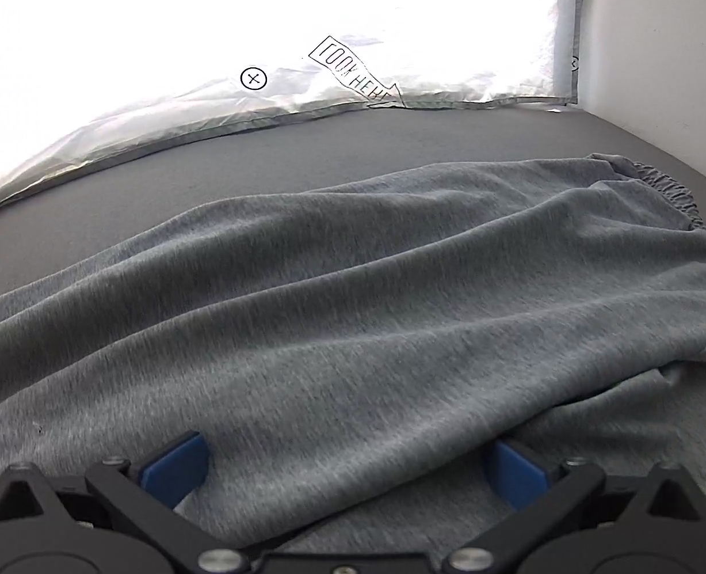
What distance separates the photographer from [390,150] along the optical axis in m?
0.388

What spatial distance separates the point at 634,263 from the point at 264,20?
414 mm

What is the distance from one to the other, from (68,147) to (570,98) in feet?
2.311

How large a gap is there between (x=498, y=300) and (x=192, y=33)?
1.263 feet

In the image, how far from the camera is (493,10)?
0.472m

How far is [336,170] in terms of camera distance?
1.148 feet

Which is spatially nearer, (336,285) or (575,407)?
(575,407)

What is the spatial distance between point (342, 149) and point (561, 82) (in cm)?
44.7

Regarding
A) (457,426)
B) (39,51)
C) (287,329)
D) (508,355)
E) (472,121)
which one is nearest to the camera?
(457,426)

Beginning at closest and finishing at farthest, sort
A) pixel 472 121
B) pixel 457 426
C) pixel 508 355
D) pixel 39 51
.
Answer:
pixel 457 426, pixel 508 355, pixel 39 51, pixel 472 121

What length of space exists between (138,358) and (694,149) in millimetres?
677

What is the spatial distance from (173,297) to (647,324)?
0.224 meters

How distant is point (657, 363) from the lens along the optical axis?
0.153m

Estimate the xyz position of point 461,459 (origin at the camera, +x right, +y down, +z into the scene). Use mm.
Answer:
(37, 58, 135)

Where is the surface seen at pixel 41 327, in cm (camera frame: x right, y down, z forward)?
(-14.8, 1.5, 16.6)

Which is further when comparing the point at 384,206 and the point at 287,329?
the point at 384,206

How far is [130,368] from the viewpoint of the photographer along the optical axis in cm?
16.5

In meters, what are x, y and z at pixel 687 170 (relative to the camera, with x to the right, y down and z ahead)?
(0.458, -0.177, 0.448)

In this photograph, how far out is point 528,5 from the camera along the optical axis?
0.478 m

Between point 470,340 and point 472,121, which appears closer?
point 470,340

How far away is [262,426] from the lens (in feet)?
0.479

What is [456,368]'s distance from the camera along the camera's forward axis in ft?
0.526

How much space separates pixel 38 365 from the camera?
16.1 centimetres
